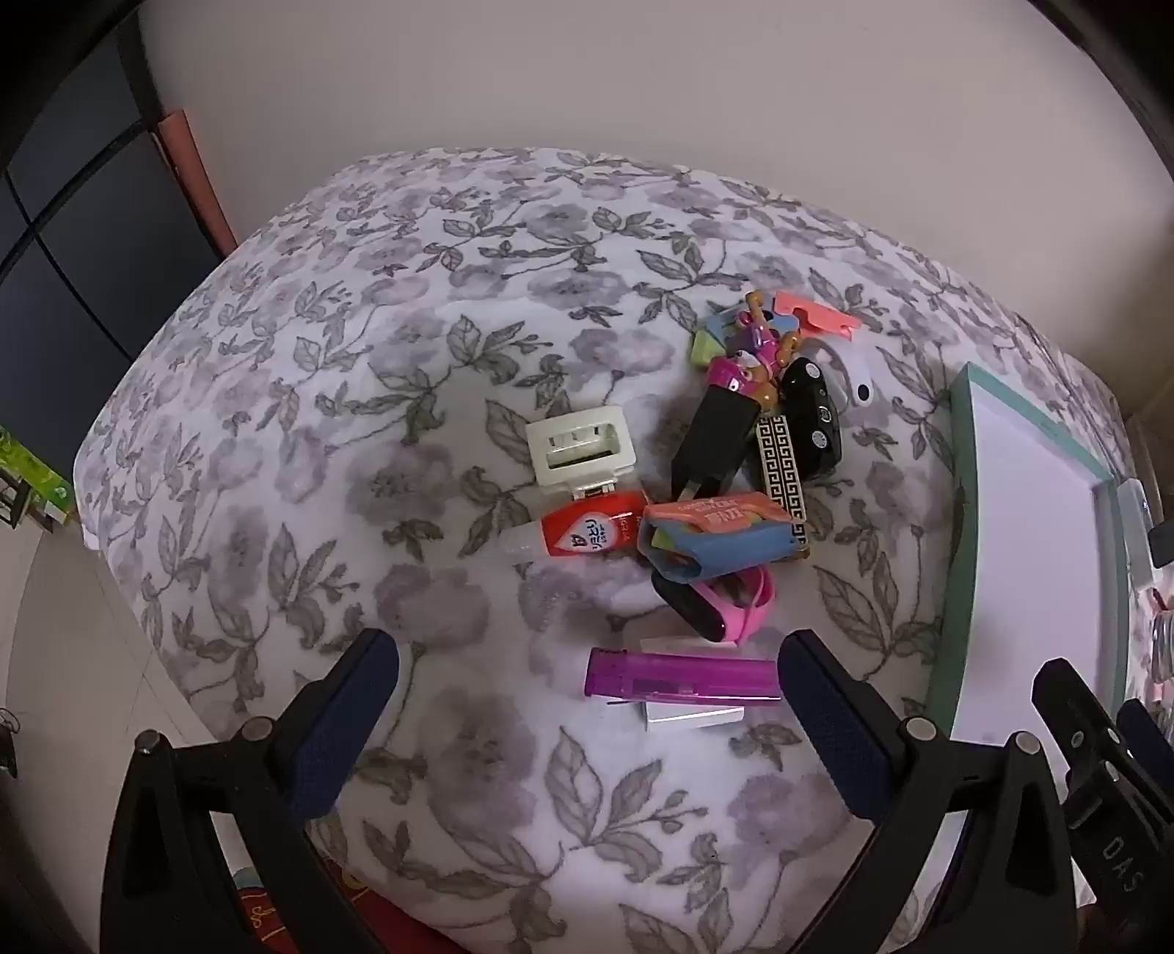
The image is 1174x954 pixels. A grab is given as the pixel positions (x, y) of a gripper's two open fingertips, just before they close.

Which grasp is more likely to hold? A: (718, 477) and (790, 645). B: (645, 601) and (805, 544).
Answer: B

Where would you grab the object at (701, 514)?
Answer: [[640, 498], [787, 623]]

